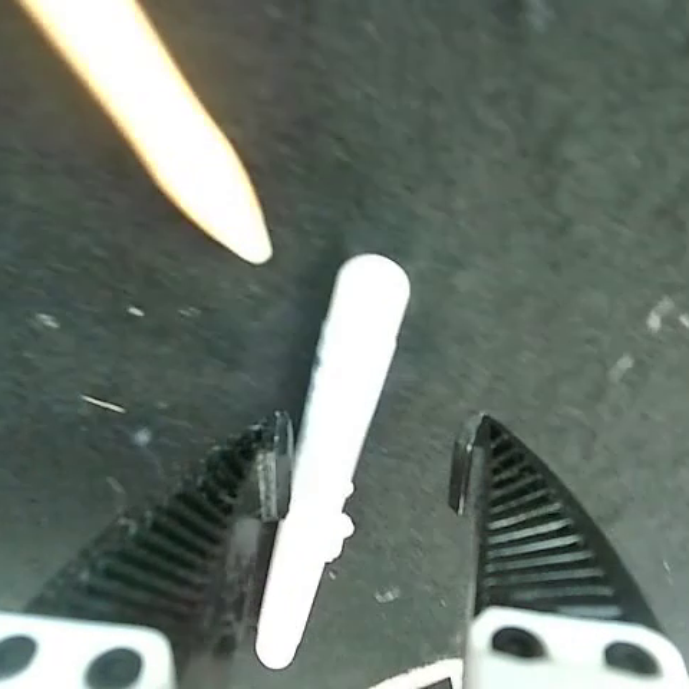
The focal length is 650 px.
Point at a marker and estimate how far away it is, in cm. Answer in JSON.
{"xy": [106, 39], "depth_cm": 10.0}
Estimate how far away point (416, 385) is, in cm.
14.7
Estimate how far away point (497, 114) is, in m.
0.11
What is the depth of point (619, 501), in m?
0.18
